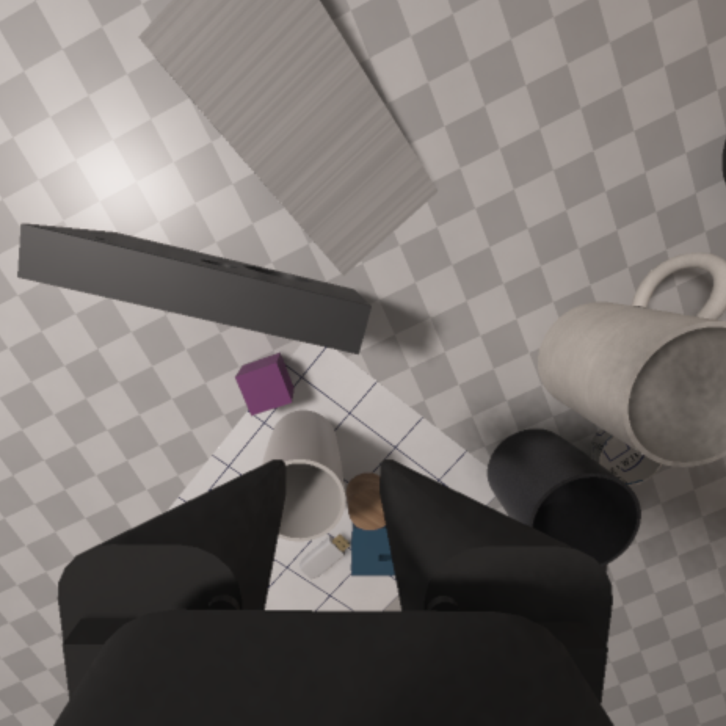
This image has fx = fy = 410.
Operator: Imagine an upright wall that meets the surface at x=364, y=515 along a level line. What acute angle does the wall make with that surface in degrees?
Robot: 90°
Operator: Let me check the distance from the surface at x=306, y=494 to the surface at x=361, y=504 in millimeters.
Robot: 50 mm
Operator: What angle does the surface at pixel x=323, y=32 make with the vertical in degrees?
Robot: 73°
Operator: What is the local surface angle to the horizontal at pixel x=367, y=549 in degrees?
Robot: 0°
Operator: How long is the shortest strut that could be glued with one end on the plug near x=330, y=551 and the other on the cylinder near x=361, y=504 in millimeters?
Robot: 27 mm
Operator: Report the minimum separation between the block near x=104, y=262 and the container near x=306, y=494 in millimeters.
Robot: 76 mm
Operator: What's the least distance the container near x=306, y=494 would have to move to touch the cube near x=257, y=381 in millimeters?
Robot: 18 mm
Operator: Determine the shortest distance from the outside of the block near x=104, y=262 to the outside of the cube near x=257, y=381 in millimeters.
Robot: 34 mm
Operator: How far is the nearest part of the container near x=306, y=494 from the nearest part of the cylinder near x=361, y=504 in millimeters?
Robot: 27 mm
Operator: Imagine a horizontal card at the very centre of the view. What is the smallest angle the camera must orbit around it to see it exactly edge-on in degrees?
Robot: 73°
